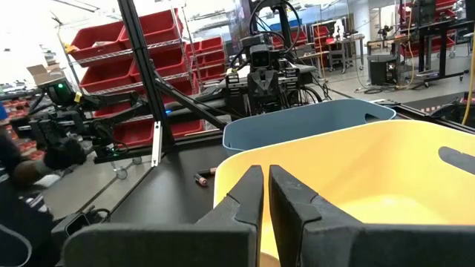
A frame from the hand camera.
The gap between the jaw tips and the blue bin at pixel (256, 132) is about 40.7 centimetres.
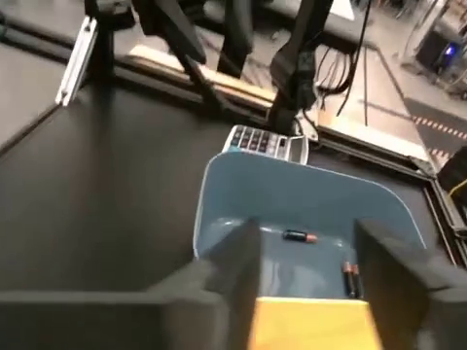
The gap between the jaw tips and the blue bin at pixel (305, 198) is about 34.4 centimetres.
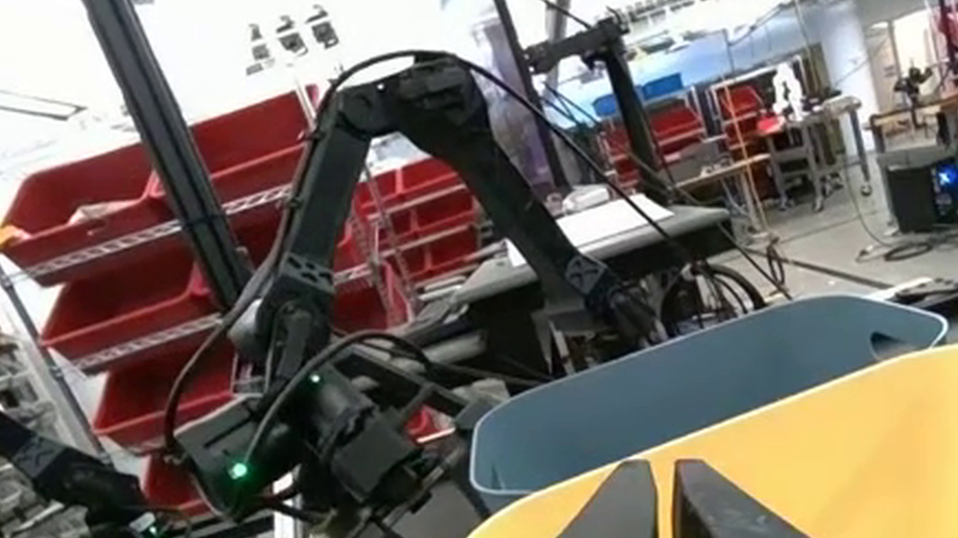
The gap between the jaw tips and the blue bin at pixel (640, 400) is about 41.7 centimetres.
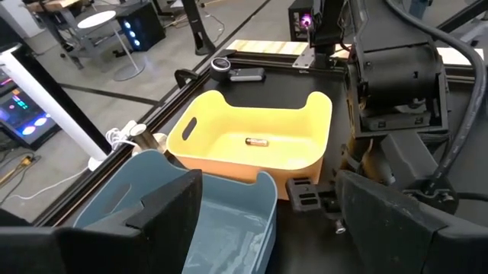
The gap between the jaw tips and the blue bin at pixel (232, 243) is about 34.6 centimetres.
